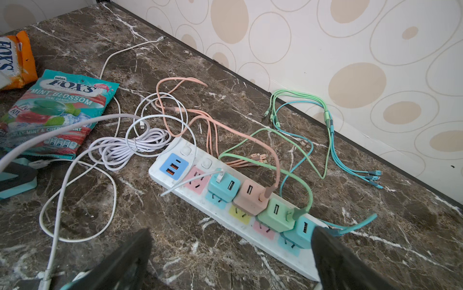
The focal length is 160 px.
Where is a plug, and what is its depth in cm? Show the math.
Position in the image: (274, 216)
Opposite edges: (266, 207), (291, 228)
Size in the image = √((291 - 266)² + (228 - 207)²) = 33 px
Actual size ≈ 4.1 cm
Distance = focal length · actual size / size in the image = 160 · 4.1 / 33 = 19.9 cm
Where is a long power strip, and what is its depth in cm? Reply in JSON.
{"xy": [295, 257], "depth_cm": 23.5}
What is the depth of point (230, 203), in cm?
25.2
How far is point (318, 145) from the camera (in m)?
0.39
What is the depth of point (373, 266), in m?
0.28
